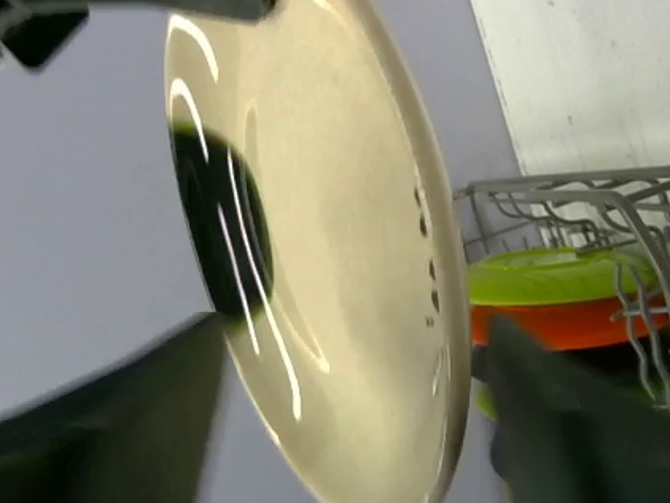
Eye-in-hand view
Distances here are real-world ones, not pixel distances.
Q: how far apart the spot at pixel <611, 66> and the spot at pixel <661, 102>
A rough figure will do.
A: about 5 cm
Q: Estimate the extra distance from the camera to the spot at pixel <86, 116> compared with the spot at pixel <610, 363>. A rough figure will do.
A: about 22 cm
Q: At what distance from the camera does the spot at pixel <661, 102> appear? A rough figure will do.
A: about 34 cm
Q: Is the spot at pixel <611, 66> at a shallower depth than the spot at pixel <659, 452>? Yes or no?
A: no
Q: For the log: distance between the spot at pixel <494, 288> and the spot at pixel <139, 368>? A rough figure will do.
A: about 31 cm
